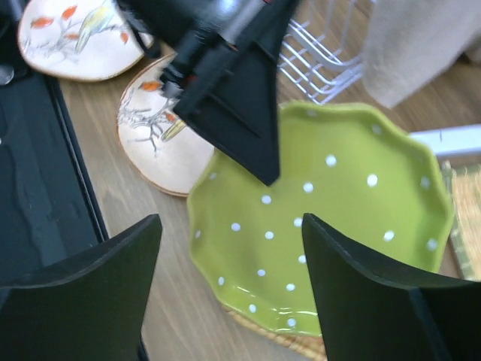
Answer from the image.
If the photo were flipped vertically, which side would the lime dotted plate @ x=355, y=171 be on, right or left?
Right
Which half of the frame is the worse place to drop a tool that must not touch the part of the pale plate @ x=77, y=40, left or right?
Left
